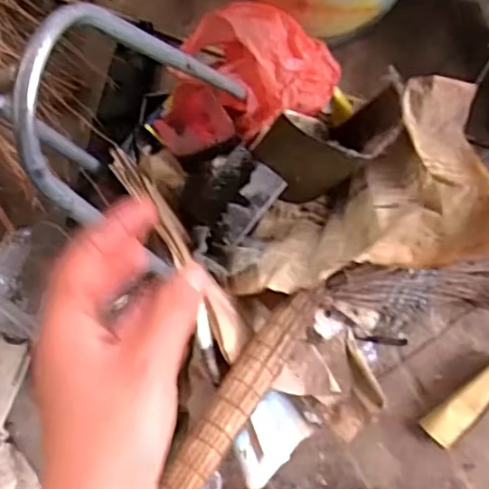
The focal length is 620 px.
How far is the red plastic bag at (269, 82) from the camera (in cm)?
68.2
